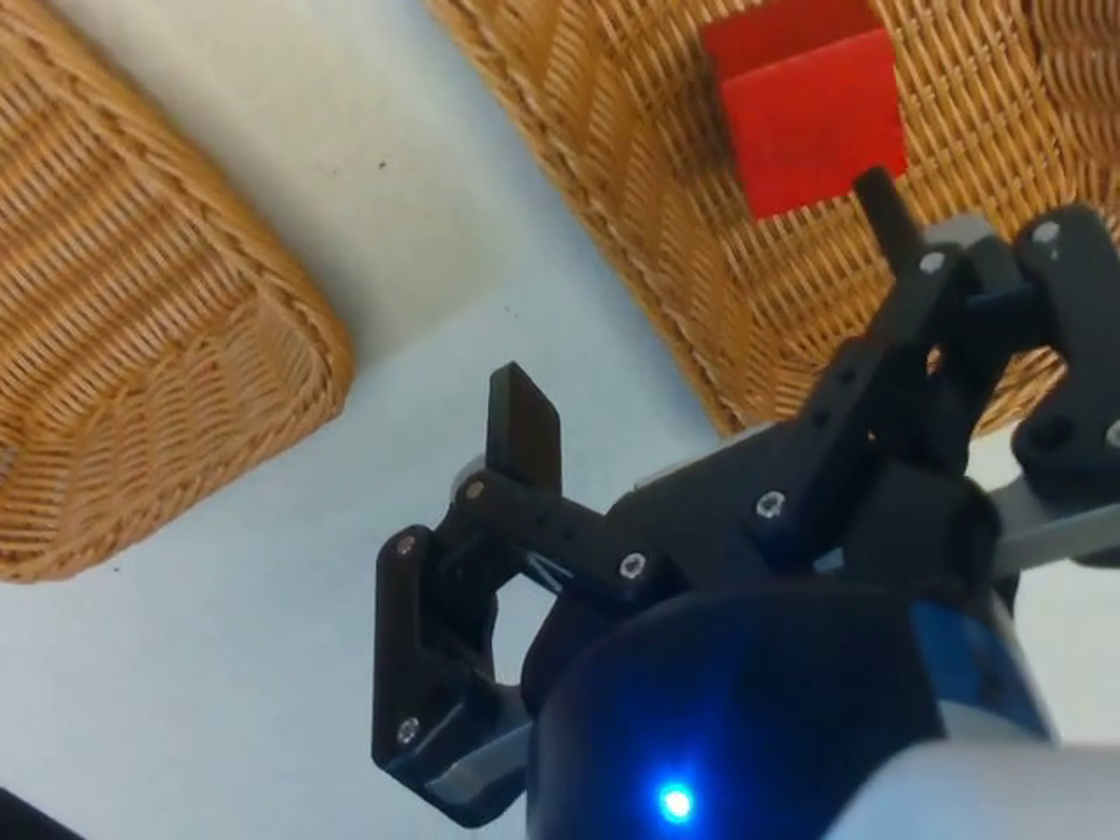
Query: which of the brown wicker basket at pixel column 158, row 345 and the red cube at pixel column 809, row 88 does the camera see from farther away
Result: brown wicker basket
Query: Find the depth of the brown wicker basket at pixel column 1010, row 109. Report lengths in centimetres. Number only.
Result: 38.5
